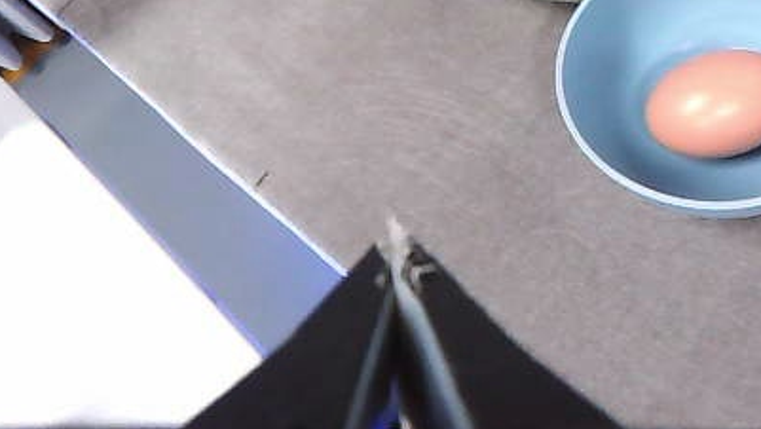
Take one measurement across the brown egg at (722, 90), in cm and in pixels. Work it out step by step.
Real size ≈ 4.3 cm
Edge pixels: (722, 50), (722, 156)
Size in pixels = 156 - 50 = 106 px
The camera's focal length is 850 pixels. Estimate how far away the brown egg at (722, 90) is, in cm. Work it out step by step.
Distance from the camera = focal length * real size / size in pixels = 850 * 4.3 / 106 = 34.5 cm
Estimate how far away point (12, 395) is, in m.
0.446
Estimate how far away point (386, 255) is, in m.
0.124
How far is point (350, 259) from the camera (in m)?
0.406
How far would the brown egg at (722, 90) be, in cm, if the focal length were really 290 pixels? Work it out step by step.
Distance from the camera = focal length * real size / size in pixels = 290 * 4.3 / 106 = 11.8 cm
